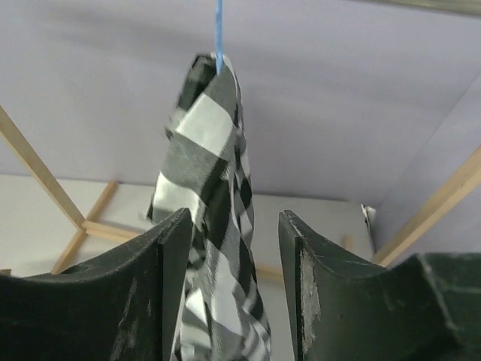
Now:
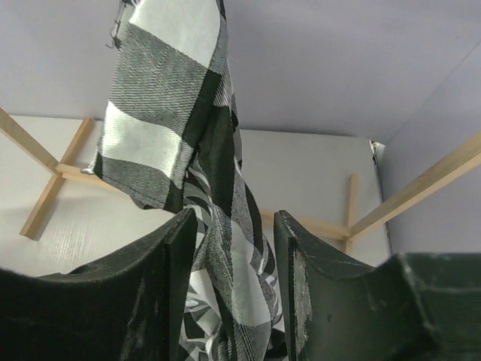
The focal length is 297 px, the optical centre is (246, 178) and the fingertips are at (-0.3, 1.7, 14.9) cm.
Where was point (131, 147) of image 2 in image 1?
[170, 201]
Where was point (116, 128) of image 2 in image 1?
[163, 189]
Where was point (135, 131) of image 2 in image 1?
[173, 192]
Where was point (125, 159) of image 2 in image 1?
[167, 209]
